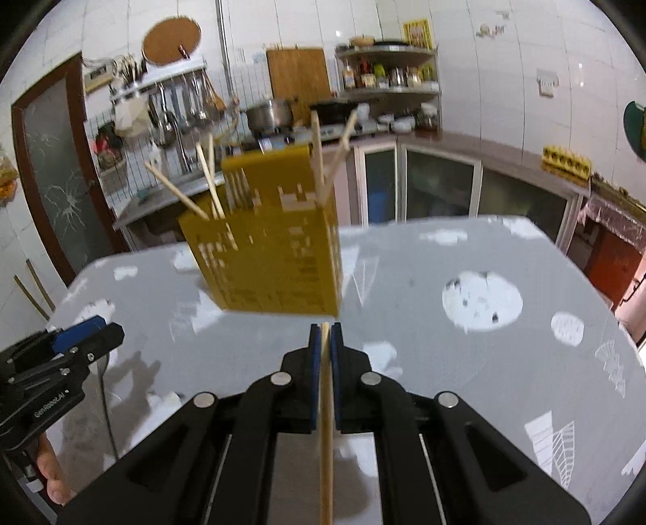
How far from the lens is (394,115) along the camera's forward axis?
5.478 ft

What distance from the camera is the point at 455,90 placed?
1.25m

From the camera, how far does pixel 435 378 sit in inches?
7.30

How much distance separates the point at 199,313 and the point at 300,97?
1616 millimetres

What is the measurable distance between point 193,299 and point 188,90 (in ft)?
4.54

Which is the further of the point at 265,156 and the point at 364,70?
the point at 364,70

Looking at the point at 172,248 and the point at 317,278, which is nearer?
the point at 317,278

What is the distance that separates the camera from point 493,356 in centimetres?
18.7

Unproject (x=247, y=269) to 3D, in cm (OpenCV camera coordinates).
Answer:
(-7.6, 0.7, 24.5)

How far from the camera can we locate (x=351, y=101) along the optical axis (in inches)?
46.90

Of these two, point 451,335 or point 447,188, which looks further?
point 447,188

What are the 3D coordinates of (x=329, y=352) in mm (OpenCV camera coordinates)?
(3, 42, 112)

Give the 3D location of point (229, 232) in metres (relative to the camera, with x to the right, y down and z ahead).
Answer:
(-0.086, -0.028, 0.219)

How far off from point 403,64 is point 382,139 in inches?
32.73

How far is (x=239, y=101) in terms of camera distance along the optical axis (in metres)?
1.20

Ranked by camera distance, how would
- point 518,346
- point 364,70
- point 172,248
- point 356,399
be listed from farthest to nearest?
point 364,70, point 172,248, point 518,346, point 356,399

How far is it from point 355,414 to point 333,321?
0.20m

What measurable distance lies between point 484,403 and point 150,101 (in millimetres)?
1661

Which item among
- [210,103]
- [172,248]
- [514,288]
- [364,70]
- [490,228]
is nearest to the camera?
[514,288]

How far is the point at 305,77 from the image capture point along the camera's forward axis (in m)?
1.35

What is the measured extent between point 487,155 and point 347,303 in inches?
41.97

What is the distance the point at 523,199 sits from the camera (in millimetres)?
832

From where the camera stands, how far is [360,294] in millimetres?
284
